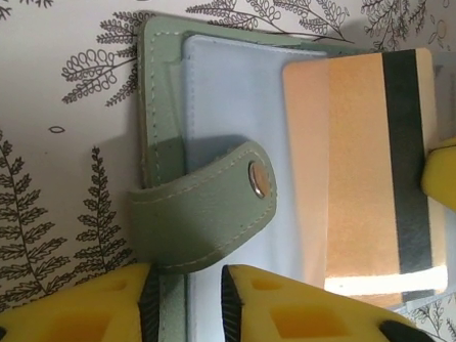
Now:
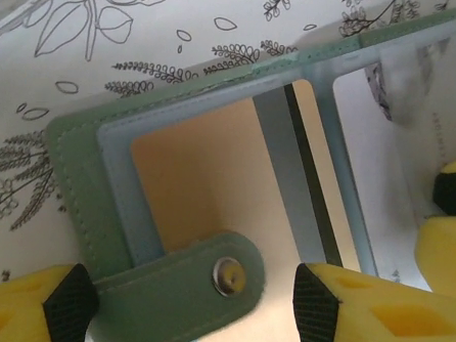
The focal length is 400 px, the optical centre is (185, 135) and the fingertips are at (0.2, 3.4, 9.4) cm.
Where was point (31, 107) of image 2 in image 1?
out of view
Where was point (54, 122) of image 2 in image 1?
[154, 19]
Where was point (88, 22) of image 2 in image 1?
out of view
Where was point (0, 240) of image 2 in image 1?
[95, 113]
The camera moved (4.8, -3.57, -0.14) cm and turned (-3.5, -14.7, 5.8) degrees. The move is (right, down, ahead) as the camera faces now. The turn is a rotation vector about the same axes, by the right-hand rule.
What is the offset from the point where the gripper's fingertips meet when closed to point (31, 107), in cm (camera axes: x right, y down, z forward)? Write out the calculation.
Same point in image 1: out of view, so can't triangulate
Depth by eye ≈ 9.8 cm
Right of the camera = (x - centre x) · depth / focal length = (31 - 185) · 9.8 / 400 = -3.8 cm
Down from the camera = (y - centre y) · depth / focal length = (107 - 135) · 9.8 / 400 = -0.7 cm
Offset = (right, down, depth) - fingertips = (-3.8, -0.7, 9.8) - (0.2, 3.4, 9.4) = (-4.0, -4.1, 0.4) cm
Between the fingers? no
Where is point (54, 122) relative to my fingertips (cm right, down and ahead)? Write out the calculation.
Same point in image 1: (154, 19)
Lens distortion: small
With the camera's turn undone = (154, 19) rotated by (3.5, 14.7, -5.8) degrees = (244, -11)
Shift in x = 244 - 54 = 190 px
Pixels from centre = 244 - 185 = 59 px
Depth = (focal length · move right - pixels from centre · move ahead) / shift = (400 · 4.8 - 59 · (-0.14)) / 190 = (1920 - (-8.26)) / 190 = 1928.26 / 190 = 10.1 cm
Right of the camera = (x - centre x) · depth / focal length = (54 - 185) · 10.1 / 400 = -3.3 cm
Down from the camera = (y - centre y) · depth / focal length = (122 - 135) · 10.1 / 400 = -0.3 cm
Offset = (right, down, depth) - fingertips = (-3.3, -0.3, 10.1) - (0.2, 3.4, 9.4) = (-3.5, -3.7, 0.7) cm
Between the fingers? no
